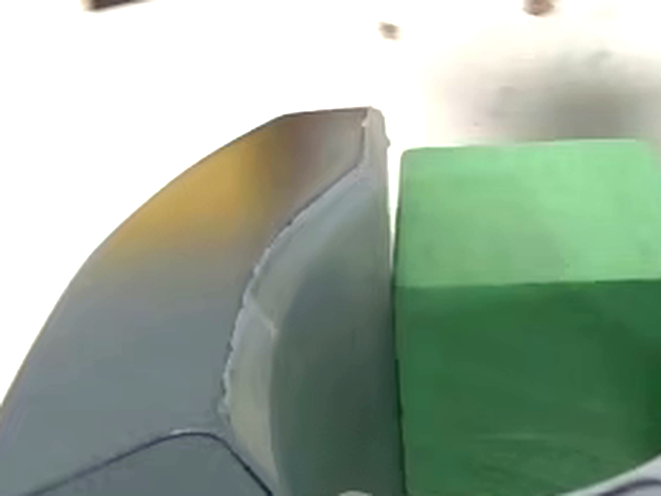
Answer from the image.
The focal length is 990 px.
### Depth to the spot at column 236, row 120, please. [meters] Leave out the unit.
0.262

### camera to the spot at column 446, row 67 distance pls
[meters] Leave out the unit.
0.252

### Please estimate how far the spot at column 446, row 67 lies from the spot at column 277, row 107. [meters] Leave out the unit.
0.046

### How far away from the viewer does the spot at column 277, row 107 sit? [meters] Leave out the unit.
0.260

